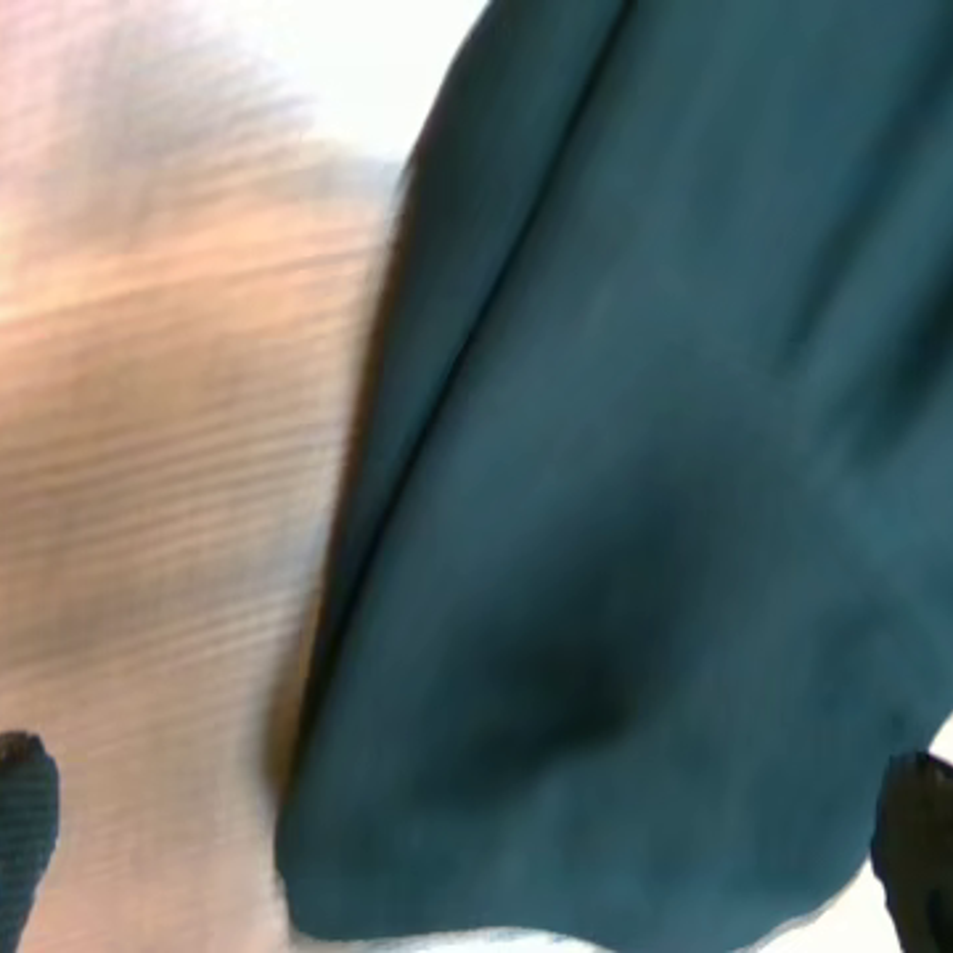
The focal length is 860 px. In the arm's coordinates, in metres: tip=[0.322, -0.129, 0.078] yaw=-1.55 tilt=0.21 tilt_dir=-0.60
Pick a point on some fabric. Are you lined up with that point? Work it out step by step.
Fabric: at (843, 414)
Where the gripper would land: (415, 524)
Error right in the image ≈ 0.092 m
Error up in the image ≈ 0.021 m
Image right, in the arm's axes = (cos(yaw), sin(yaw)) = (cos(-1.55), sin(-1.55)) = (0.021, -1.000)
Image up, in the arm's axes = (-sin(yaw), cos(yaw)) = (1.000, 0.021)
Move = error right · image right + error up · image up = 0.092 · (0.021, -1.000) + 0.021 · (1.000, 0.021) = (0.023, -0.092) m
Goal = tip + move = (0.322, -0.129) + (0.023, -0.092) = (0.345, -0.221) m
Length of the move = √(0.023² + (-0.092)²) = 0.095 m
Lined up (within 0.02 m)? 0.095 ≥ 0.02, so no
